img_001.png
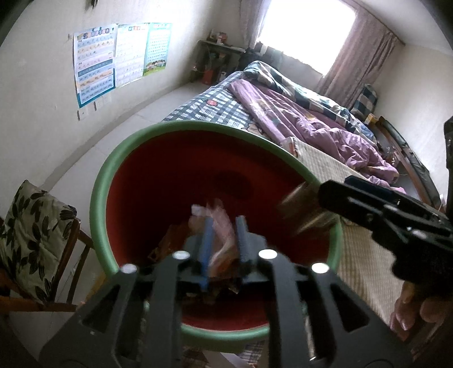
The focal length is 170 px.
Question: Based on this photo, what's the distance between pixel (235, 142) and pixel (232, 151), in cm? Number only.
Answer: 1.4

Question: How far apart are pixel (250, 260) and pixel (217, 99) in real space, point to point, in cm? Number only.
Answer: 119.9

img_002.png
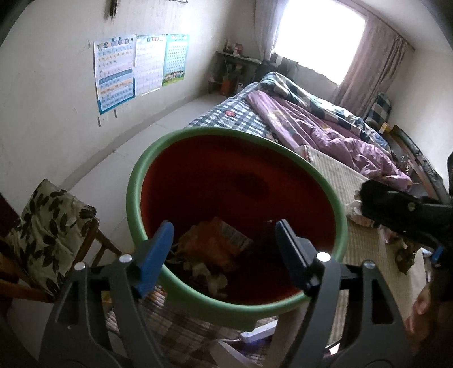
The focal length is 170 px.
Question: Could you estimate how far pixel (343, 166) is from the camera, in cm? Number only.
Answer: 38.1

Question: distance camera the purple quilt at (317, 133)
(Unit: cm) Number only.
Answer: 110.4

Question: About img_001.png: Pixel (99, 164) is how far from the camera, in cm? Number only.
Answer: 106.0

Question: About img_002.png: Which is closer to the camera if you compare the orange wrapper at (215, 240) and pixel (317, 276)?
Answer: pixel (317, 276)

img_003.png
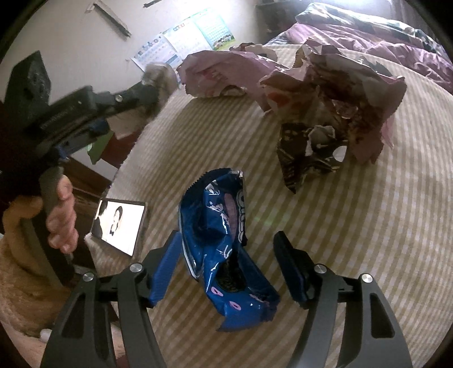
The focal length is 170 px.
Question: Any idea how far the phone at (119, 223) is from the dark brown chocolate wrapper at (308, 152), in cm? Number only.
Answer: 24.0

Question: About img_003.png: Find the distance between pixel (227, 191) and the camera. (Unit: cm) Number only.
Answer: 12.1

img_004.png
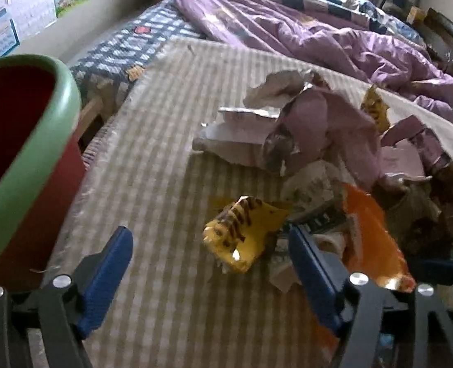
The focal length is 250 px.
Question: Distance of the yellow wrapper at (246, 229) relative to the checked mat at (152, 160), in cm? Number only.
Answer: 9.4

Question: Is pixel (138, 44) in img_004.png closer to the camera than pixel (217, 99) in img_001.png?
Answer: yes

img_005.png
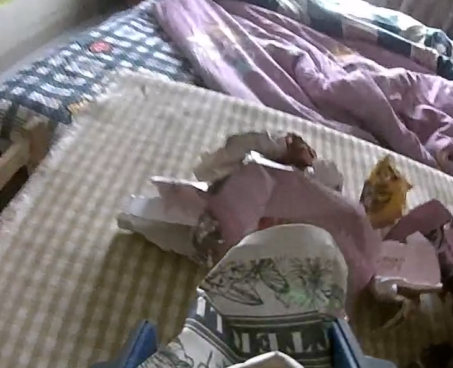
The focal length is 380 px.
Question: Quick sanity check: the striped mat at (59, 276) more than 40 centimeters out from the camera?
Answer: no

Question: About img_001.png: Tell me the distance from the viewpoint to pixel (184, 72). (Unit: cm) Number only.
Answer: 214.5

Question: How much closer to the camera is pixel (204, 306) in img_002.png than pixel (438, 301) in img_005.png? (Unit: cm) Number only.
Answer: 12.1

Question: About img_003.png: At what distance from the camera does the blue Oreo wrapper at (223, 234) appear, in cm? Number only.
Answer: 11.0

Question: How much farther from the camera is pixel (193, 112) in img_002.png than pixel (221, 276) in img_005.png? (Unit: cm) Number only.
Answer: 188.9

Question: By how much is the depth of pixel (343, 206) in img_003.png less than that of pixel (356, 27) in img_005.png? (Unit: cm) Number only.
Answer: 133.4

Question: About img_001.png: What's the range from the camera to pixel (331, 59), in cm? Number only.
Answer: 187.1

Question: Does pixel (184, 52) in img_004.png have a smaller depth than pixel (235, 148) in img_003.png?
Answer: no

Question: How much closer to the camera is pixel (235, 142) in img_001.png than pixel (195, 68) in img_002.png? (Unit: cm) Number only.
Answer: 168.3

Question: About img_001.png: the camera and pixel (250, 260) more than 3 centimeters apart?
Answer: yes

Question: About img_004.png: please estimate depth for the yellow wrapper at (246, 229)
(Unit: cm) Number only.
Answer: 14.0

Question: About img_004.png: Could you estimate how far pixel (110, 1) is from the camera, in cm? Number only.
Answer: 166.3

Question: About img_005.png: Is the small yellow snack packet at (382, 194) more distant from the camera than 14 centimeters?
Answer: yes

